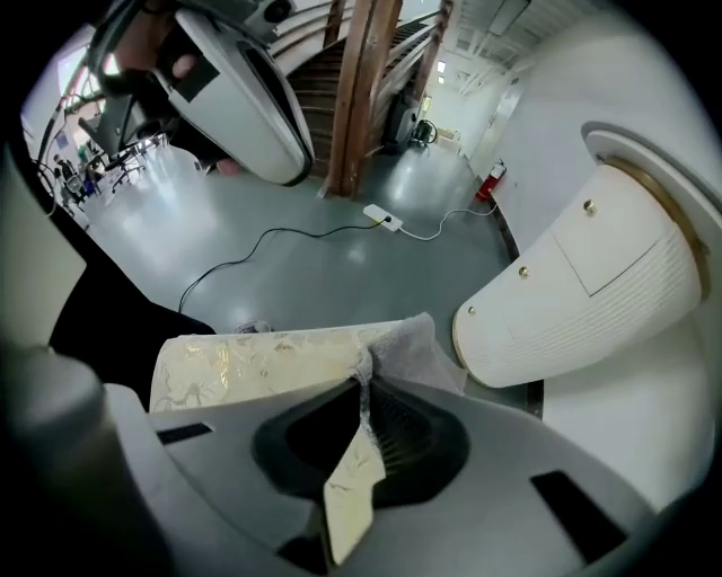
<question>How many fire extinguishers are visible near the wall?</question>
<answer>There is one fire extinguisher visible near the wall.</answer>
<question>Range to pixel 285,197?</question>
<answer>Around 90.3 cm.</answer>
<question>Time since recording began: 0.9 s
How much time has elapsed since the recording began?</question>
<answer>0.9 s</answer>
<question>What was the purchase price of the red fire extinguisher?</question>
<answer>The photo cannot show that.</answer>
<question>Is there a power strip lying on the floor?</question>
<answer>Yes, there is.</answer>
